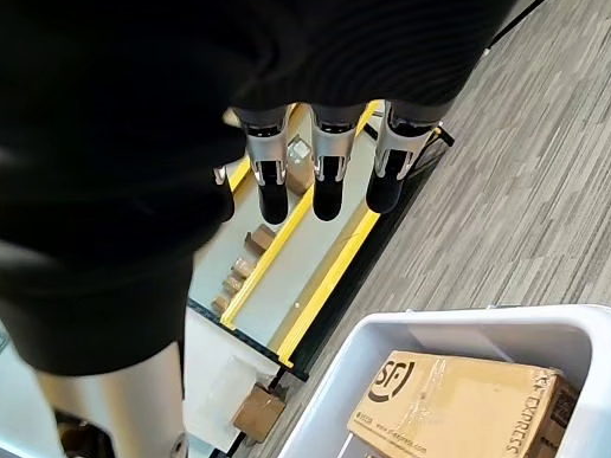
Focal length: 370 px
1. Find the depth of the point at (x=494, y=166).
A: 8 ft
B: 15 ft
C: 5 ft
C: 5 ft
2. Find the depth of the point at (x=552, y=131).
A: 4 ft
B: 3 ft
A: 4 ft
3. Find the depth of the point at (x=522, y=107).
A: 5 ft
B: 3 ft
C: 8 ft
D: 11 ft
A: 5 ft
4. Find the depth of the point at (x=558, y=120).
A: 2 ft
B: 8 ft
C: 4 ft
C: 4 ft
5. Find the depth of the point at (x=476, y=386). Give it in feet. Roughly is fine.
1 ft
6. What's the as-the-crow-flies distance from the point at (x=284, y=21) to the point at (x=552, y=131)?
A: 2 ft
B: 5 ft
B: 5 ft
